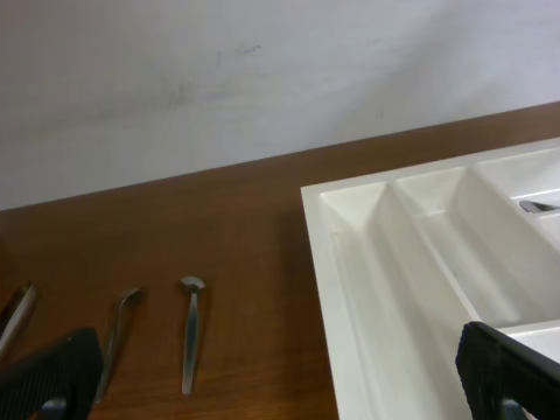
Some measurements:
<question>Please compare the spot at pixel [228, 200] and the spot at pixel [540, 327] and say which is nearer to the camera.</question>
<answer>spot at pixel [540, 327]</answer>
<question>Which is closer to the camera if you compare the spot at pixel [347, 383] and the spot at pixel [83, 27]?</question>
<answer>spot at pixel [347, 383]</answer>
<question>Depth check: is the spot at pixel [302, 105] in front of the spot at pixel [322, 260] from the camera's point of view? Yes or no?</question>
<answer>No</answer>
<question>Find the distance between the spot at pixel [119, 273] and the camera. Use inches. A rough figure will do.</question>
<answer>17</answer>
<question>how far is it the spot at pixel [322, 260] to the spot at pixel [540, 327]
Use inches. A rough figure will do.</question>
<answer>6</answer>
<question>how far between the spot at pixel [119, 273] and the spot at pixel [347, 383]
Use inches. A rough figure will do.</question>
<answer>12</answer>
